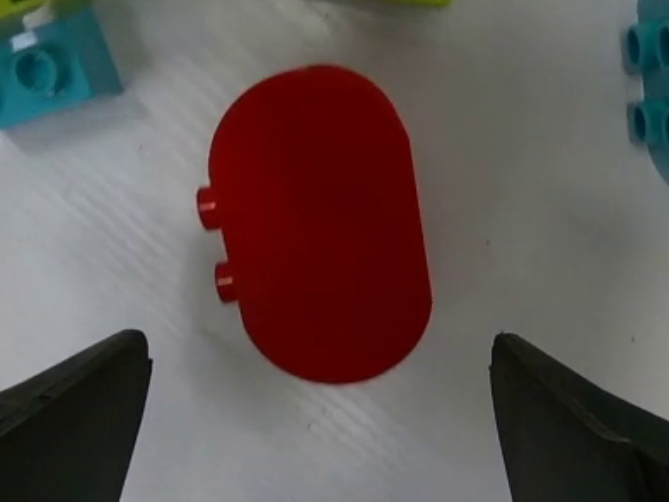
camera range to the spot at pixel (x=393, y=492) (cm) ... 18.0
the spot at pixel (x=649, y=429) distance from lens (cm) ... 8.9
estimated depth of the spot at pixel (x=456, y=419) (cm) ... 17.3
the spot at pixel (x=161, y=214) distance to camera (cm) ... 16.1
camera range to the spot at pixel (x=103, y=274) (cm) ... 16.6
